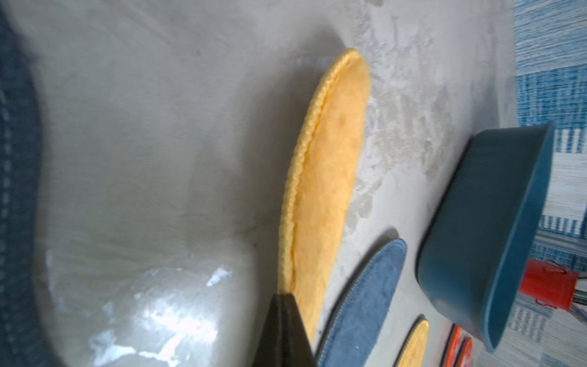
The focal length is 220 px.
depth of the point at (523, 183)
about 223 millimeters
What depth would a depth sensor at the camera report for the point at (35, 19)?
about 61 millimeters
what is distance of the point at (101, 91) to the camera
about 73 millimeters
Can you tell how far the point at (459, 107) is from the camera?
about 260 millimeters
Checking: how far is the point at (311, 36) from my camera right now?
about 121 millimeters
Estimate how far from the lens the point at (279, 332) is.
about 71 millimeters
